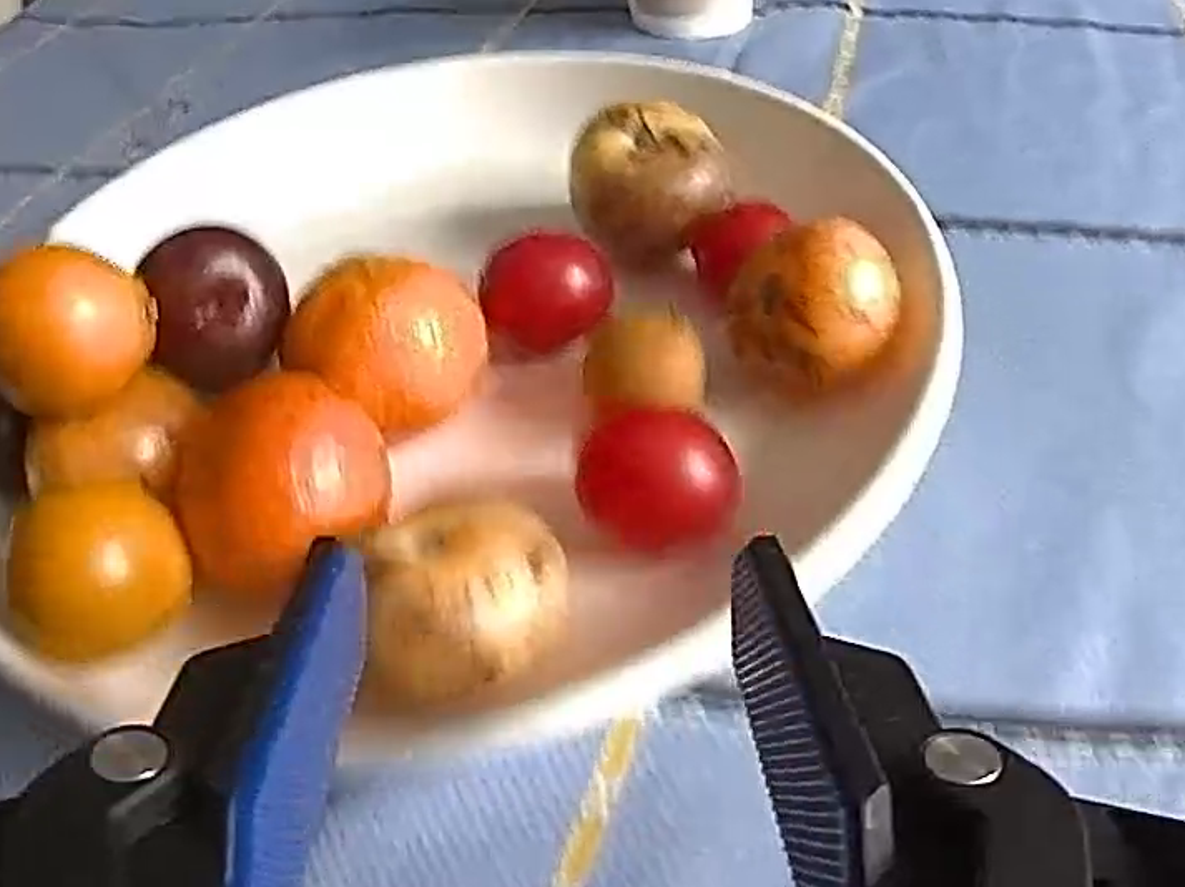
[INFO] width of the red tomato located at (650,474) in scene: 3 cm
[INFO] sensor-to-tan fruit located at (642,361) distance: 22 cm
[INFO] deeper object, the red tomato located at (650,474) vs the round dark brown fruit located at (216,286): the round dark brown fruit
